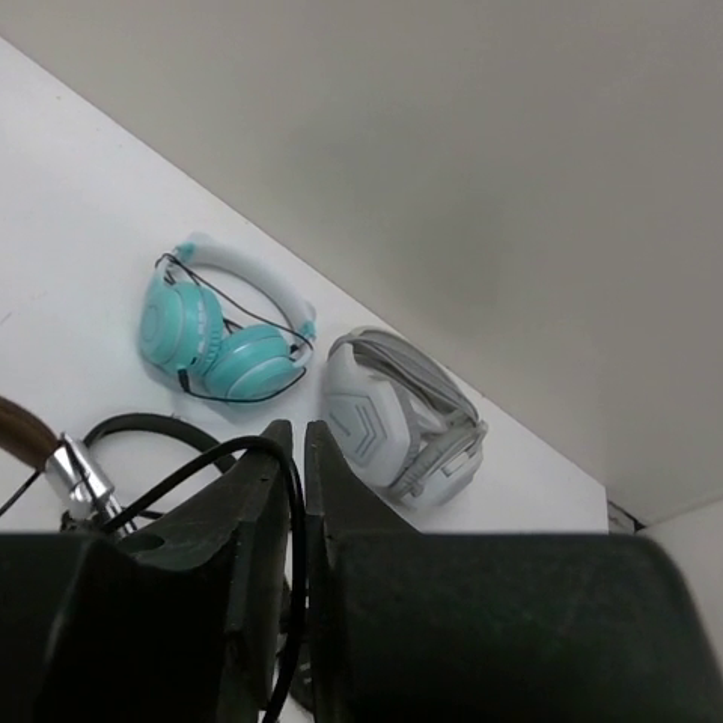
- Turn the picture a full 360 degrees. Is the headphones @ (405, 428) now to the left or right of the silver joint? Format: JSON
- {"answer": "right"}
- If you had to point to where the silver joint is, would you point left or right of centre? Format: JSON
- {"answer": "left"}
